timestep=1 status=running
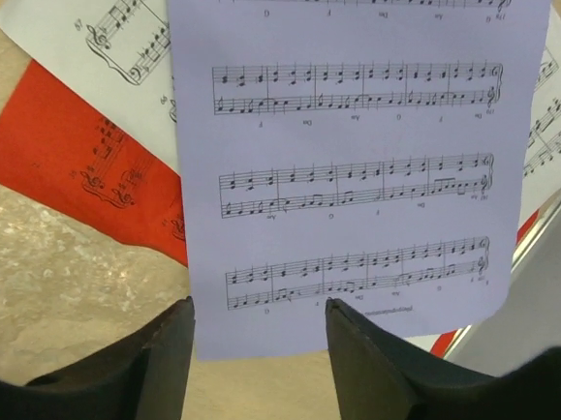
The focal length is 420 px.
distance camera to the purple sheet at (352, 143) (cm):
23.1
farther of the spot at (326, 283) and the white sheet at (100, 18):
spot at (326, 283)
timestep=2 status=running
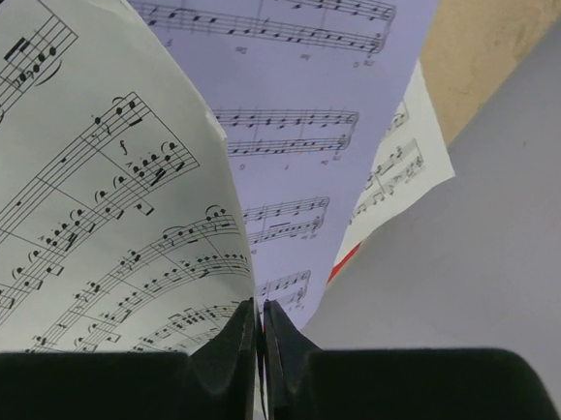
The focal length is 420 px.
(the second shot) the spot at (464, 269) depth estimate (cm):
32.7
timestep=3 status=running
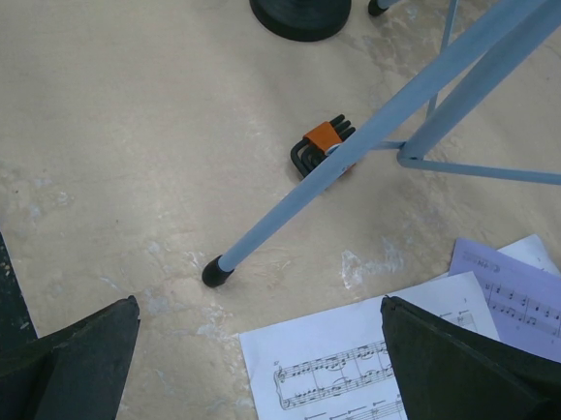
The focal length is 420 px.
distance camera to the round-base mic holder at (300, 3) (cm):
43.1
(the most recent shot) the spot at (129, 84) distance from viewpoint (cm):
39.0
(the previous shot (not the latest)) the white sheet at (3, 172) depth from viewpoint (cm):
13.2
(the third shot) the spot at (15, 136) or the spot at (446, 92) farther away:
spot at (446, 92)
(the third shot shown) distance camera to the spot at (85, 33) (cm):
40.1
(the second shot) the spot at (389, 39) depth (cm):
20.5
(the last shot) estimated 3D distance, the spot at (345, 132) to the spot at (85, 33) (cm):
27.1
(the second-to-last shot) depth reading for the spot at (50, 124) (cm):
13.1
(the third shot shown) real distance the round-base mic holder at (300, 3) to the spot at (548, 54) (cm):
29.2
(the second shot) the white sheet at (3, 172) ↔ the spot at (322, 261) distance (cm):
19.1
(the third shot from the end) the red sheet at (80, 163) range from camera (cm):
19.1
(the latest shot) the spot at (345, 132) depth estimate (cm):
40.1
